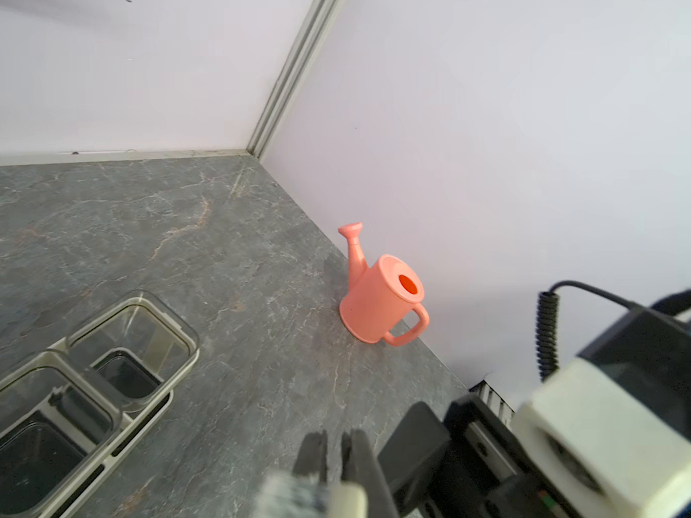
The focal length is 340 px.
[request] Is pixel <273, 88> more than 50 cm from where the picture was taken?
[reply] yes
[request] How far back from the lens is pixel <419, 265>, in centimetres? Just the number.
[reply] 73.5
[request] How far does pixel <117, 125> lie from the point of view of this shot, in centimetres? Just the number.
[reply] 52.4
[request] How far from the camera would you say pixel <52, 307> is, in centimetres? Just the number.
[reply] 33.7
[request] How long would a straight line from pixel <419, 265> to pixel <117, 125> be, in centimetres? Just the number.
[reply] 60.0
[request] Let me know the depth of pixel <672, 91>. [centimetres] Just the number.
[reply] 51.9
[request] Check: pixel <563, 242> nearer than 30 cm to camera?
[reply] no
